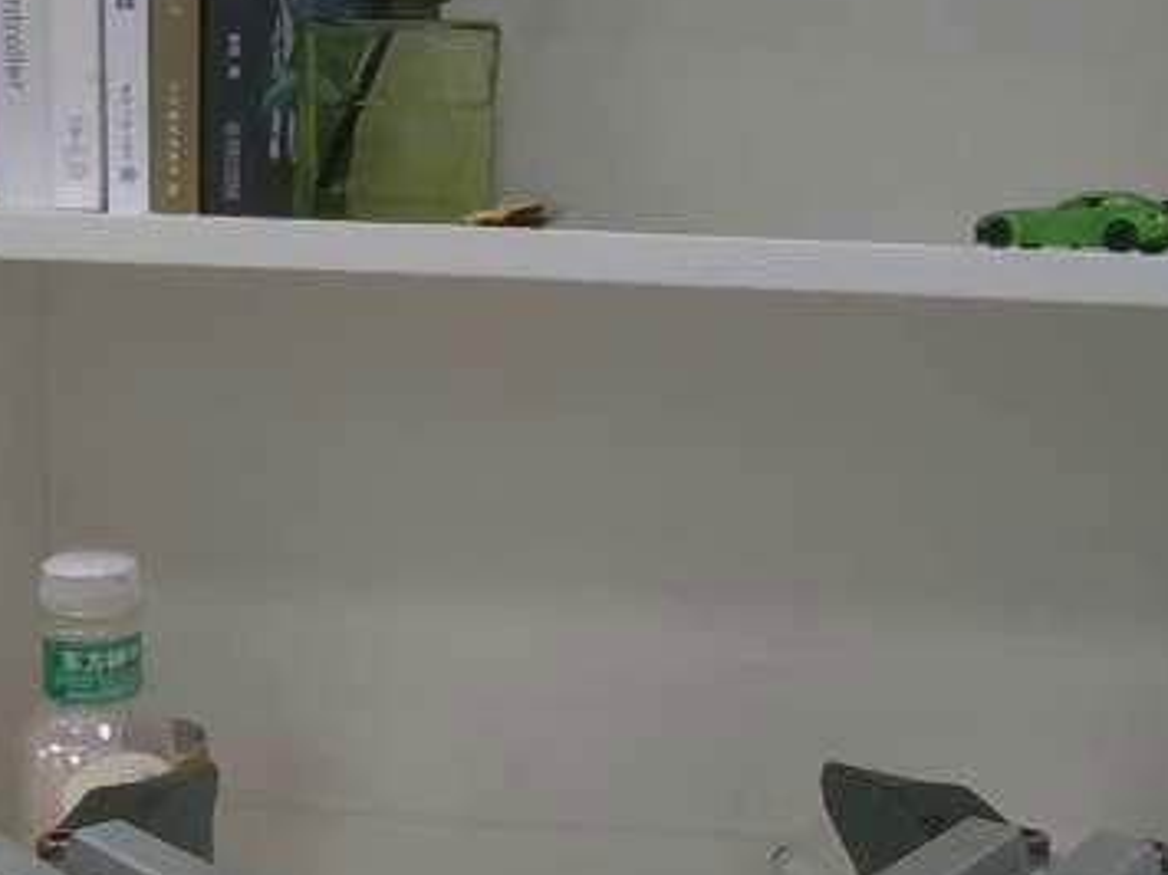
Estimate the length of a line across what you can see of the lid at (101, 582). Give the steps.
Actual span ~ 3.9 cm
Edge pixels: (41, 582), (139, 582)
Apparent span = 139 - 41 = 98 px
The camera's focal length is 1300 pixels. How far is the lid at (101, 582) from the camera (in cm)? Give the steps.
Depth = focal length * actual span / apparent span = 1300 * 3.9 / 98 = 51.7 cm
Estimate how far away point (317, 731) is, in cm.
76.8
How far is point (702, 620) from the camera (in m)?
0.744
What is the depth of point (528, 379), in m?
0.722
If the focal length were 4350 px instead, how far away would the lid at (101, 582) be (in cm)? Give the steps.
Depth = focal length * actual span / apparent span = 4350 * 3.9 / 98 = 173.1 cm
